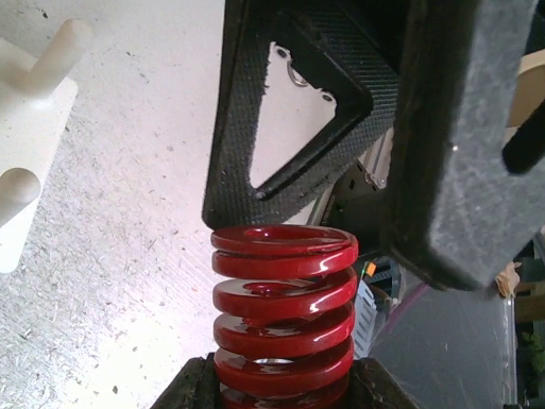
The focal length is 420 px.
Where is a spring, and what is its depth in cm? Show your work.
Location: (284, 358)
Endpoints: (215, 355), (353, 355)
Span in the image = 353 − 215 = 138 px
True span ≈ 2.9 cm
Distance = focal length × true span / span in the image = 420 × 2.9 / 138 = 8.8 cm
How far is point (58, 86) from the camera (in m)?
0.239
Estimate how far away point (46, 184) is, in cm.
23.3
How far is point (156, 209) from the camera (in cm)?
28.4
